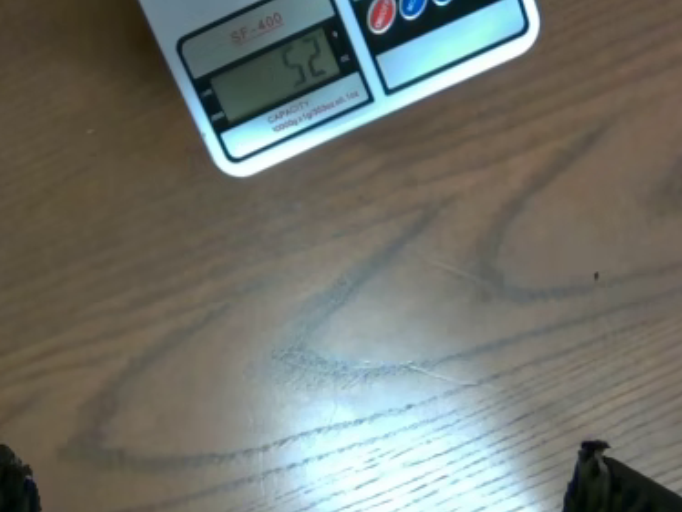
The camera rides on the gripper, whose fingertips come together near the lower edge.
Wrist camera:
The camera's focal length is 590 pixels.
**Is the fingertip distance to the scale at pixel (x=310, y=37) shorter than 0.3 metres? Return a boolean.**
True

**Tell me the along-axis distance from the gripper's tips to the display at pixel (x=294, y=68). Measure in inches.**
About 7.6 inches along the axis.

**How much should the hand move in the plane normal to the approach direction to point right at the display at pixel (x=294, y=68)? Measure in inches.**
Move the gripper 0.2 inches left and 1.7 inches up.

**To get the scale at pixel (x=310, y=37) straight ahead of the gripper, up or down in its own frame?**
In the gripper's own frame, pointing straight at the scale at pixel (x=310, y=37) requires the gripper to move up.

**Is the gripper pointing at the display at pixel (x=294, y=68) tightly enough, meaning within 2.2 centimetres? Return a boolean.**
False

